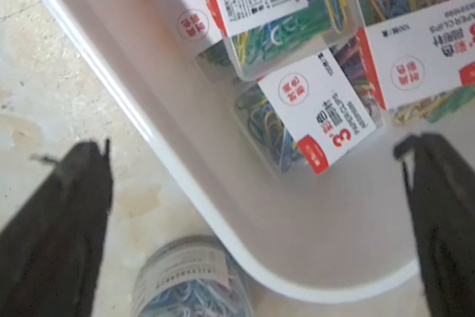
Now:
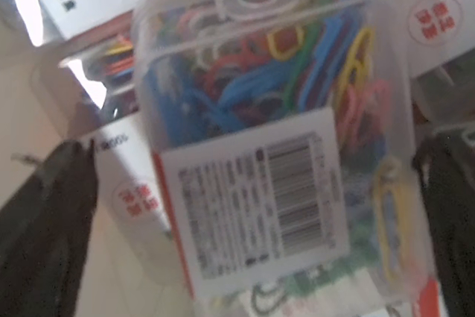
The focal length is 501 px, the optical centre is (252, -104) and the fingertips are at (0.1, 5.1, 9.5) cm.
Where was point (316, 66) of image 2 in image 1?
out of view
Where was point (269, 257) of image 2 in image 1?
[264, 7]
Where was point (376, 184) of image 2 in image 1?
out of view
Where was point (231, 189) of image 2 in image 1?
out of view
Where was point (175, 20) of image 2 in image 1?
out of view
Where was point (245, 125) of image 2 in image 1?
out of view
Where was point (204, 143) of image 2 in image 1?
out of view
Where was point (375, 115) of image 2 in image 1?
out of view
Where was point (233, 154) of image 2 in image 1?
out of view
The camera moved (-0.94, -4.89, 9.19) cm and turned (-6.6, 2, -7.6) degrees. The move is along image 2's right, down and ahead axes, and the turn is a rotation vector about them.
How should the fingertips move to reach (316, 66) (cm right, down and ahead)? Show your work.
Same point in image 1: out of view, so can't triangulate
Estimated depth ≈ 9.4 cm
Right of the camera ≈ 1.2 cm
Down from the camera ≈ 3.0 cm
From the fingertips = (right, down, depth) − fingertips = (1.2, 3.0, 9.4) − (0.1, 5.1, 9.5) = (1.1, -2.1, -0.1) cm
Is that point where the fingertips would close? no
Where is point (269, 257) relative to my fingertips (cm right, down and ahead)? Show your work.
Same point in image 1: (264, 7)
Lens distortion: small
With the camera's turn undone = (264, 7) rotated by (6.6, -2, 7.6) degrees = (236, -53)
Disparity in y = -53 − 257 = -310 px
Pixels from centre = -53 − (-104) = 51 px
Depth = (focal length × move down − pixels from centre × move ahead) ÷ disparity = (501 × (-4.89) − 51 × 9.19) ÷ (-310) = (-2449.89 − 468.69) ÷ (-310) = -2918.58 ÷ (-310) = 9.4 cm
Right of the camera ≈ 0.3 cm
Down from the camera ≈ 6.3 cm
From the fingertips = (right, down, depth) − fingertips = (0.3, 6.3, 9.4) − (0.1, 5.1, 9.5) = (0.2, 1.2, -0.1) cm
Is that point where the fingertips would close? maybe
